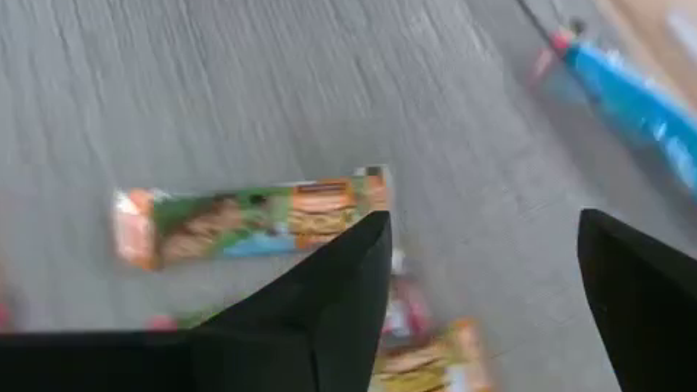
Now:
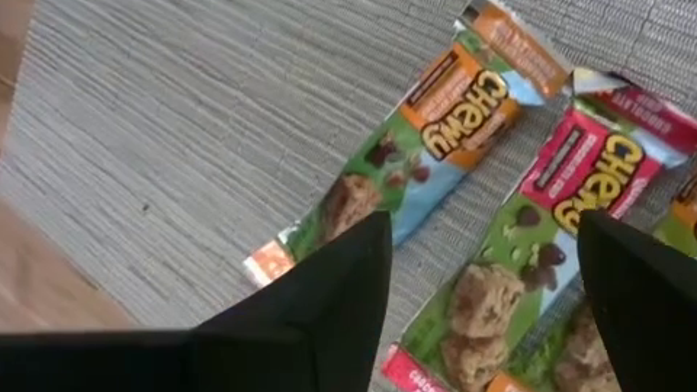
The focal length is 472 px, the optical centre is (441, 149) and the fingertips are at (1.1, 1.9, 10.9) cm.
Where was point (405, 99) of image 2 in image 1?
[298, 185]
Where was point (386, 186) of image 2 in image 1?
[248, 223]
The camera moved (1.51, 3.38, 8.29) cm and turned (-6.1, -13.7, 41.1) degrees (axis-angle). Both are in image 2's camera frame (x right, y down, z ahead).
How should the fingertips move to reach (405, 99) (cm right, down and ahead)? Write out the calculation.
Same point in image 1: (298, 185)
Lens distortion: small
Corrected for the turn = (298, 185) rotated by (6.1, 13.7, -41.1) degrees = (446, 182)
Disparity in y = 182 - 99 = 83 px
Pixels from centre = 182 - 149 = 33 px
Depth = (focal length * move down - pixels from centre * move ahead) / disparity = (472 * 3.38 - 33 * 8.29) / 83 = (1595.36 - 273.57) / 83 = 1321.79 / 83 = 15.9 cm
Right of the camera = (x - centre x) * depth / focal length = (405 - 441) * 15.9 / 472 = -1.2 cm
Down from the camera = (y - centre y) * depth / focal length = (99 - 149) * 15.9 / 472 = -1.7 cm
From the fingertips = (right, down, depth) - fingertips = (-1.2, -1.7, 15.9) - (1.1, 1.9, 10.9) = (-2.3, -3.6, 5.0) cm
Would closing now pinch that exact spot? no
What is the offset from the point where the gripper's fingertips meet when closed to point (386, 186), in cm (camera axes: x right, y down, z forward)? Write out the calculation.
Same point in image 1: (248, 223)
Lens distortion: small
Corrected for the turn = (248, 223) rotated by (6.1, 13.7, -41.1) degrees = (435, 237)
Disparity in y = 237 - 186 = 51 px
Pixels from centre = 237 - 149 = 88 px
Depth = (focal length * move down - pixels from centre * move ahead) / disparity = (472 * 3.38 - 88 * 8.29) / 51 = (1595.36 - 729.52) / 51 = 865.84 / 51 = 17.0 cm
Right of the camera = (x - centre x) * depth / focal length = (386 - 441) * 17.0 / 472 = -2.0 cm
Down from the camera = (y - centre y) * depth / focal length = (186 - 149) * 17.0 / 472 = 1.3 cm
From the fingertips = (right, down, depth) - fingertips = (-2.0, 1.3, 17.0) - (1.1, 1.9, 10.9) = (-3.1, -0.6, 6.1) cm
Would closing now pinch that exact spot? no
